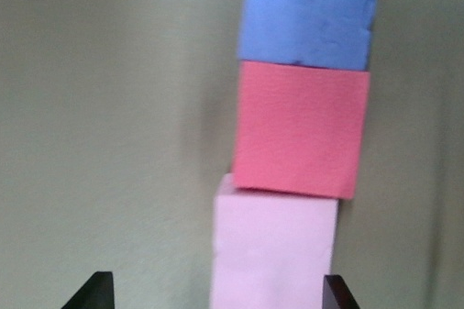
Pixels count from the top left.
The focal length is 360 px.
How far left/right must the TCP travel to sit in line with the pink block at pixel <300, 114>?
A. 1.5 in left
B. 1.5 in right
B. 1.5 in right
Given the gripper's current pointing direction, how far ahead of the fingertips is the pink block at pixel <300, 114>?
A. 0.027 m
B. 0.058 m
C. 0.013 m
C. 0.013 m
